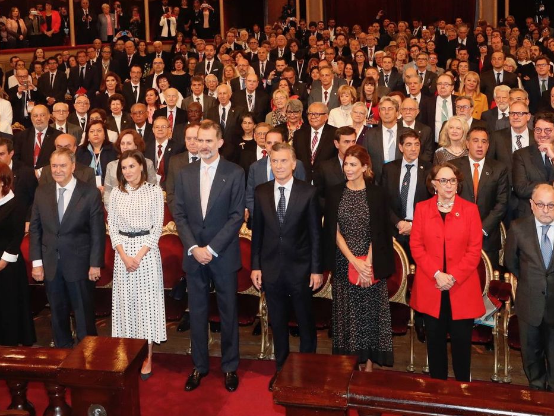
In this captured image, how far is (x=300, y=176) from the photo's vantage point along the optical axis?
5049 mm

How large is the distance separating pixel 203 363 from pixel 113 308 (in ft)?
2.23

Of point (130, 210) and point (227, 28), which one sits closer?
point (130, 210)

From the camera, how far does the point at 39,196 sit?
4.75 meters

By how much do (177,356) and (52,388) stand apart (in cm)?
289

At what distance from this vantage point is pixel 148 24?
58.3ft

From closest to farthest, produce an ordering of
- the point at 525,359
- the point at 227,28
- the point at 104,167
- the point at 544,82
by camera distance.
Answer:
the point at 525,359 → the point at 104,167 → the point at 544,82 → the point at 227,28

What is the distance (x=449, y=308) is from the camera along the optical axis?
13.8 ft

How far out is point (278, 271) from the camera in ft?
14.7

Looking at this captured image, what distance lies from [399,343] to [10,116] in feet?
18.3

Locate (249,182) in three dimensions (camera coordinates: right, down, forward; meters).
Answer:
(-0.21, -0.19, 5.52)

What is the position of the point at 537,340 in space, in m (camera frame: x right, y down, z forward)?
(1.48, 0.75, 4.23)

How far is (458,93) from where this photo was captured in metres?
8.41

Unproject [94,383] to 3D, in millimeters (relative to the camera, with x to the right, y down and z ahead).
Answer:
(-533, 511, 2167)

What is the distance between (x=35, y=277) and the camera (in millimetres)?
4725

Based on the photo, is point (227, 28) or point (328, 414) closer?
point (328, 414)

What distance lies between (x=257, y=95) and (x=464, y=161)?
13.6ft

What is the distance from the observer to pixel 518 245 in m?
4.22

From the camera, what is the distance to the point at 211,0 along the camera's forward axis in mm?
18447

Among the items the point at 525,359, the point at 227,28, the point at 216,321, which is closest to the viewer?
the point at 525,359

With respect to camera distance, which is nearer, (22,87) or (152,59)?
(22,87)

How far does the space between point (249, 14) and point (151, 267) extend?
1587 centimetres

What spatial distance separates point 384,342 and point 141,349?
7.66 feet
